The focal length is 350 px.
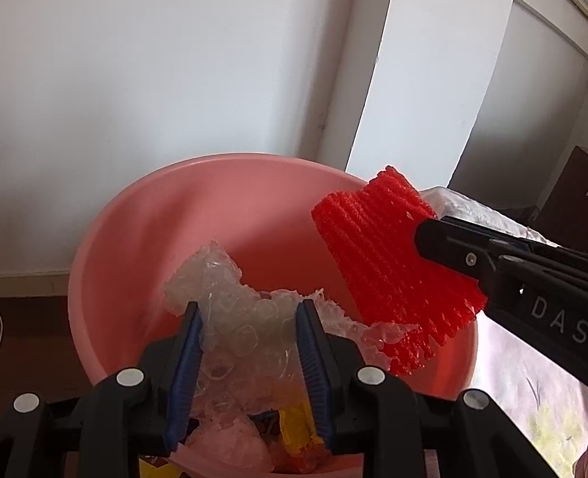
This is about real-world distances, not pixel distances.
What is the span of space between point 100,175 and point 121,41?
24.1cm

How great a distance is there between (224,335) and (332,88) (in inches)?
22.11

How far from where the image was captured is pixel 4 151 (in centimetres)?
43.5

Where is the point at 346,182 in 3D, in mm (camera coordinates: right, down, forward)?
(40, -42, 264)

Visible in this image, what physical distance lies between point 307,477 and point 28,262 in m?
0.746

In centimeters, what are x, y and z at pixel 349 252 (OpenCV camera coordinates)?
(2.6, 0.7, 16.6)

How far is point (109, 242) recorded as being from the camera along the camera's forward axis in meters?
0.178

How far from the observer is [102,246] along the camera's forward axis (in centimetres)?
17.1

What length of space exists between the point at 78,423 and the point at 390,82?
0.550 meters

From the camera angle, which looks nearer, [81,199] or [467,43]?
[467,43]

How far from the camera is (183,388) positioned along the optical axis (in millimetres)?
79

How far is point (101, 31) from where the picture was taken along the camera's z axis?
389 mm

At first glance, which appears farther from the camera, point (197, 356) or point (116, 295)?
point (116, 295)

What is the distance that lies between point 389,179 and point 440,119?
48.9 centimetres

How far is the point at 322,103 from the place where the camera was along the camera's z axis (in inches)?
23.74

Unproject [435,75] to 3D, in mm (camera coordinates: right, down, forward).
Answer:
(239, -262, 506)

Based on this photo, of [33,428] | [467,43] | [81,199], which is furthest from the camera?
[81,199]

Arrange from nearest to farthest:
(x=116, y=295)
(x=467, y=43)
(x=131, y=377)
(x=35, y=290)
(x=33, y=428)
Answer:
(x=33, y=428), (x=131, y=377), (x=116, y=295), (x=467, y=43), (x=35, y=290)

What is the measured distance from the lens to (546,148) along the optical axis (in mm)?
1161

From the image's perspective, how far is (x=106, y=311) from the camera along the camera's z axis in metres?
0.167

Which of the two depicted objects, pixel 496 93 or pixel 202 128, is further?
pixel 496 93

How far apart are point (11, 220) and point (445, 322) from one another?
71.2cm

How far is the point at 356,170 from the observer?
1.927 feet
